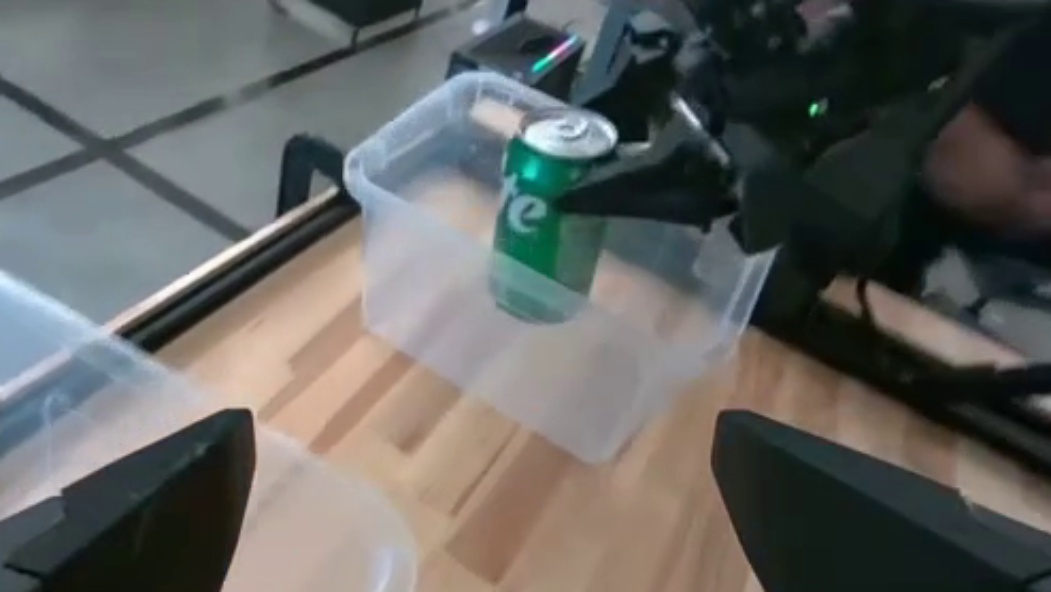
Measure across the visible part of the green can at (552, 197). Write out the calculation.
Actual size ≈ 12.0 cm
Edges: (535, 318), (566, 111)
Size in pixels = sqrt((566 - 535)^2 + (318 - 111)^2) = 209 px
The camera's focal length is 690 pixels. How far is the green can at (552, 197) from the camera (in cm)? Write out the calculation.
Distance from the camera = focal length * actual size / size in pixels = 690 * 12.0 / 209 = 39.6 cm
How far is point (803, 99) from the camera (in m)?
0.336
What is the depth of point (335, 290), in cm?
56.1
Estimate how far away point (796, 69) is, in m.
0.332
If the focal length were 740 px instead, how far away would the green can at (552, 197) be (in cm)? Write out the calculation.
Distance from the camera = focal length * actual size / size in pixels = 740 * 12.0 / 209 = 42.5 cm
